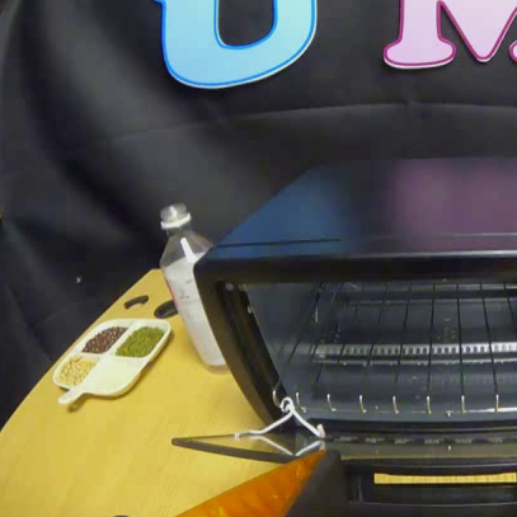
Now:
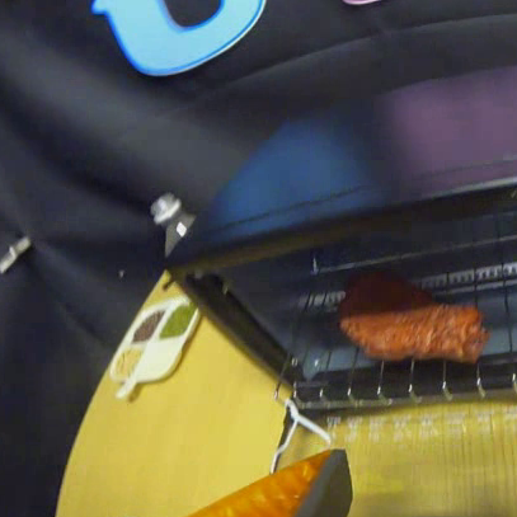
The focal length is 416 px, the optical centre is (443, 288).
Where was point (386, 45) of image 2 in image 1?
[408, 115]
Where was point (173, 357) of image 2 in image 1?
[130, 376]
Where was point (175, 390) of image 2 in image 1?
[129, 409]
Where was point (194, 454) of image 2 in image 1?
[141, 480]
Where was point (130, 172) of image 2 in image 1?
[125, 174]
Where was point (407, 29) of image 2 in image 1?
[430, 104]
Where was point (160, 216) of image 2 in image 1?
[168, 223]
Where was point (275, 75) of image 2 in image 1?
[295, 118]
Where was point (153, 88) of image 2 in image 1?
[175, 96]
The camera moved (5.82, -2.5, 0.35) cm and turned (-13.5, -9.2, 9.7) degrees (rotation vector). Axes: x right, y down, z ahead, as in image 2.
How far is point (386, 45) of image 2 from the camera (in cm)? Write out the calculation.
Match in image 1: (408, 115)
Lens distortion: too large to triangulate
Depth by eye: about 53.9 cm
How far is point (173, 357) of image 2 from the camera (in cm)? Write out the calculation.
Match in image 1: (130, 376)
Lens distortion: too large to triangulate
Depth by eye: about 40.1 cm
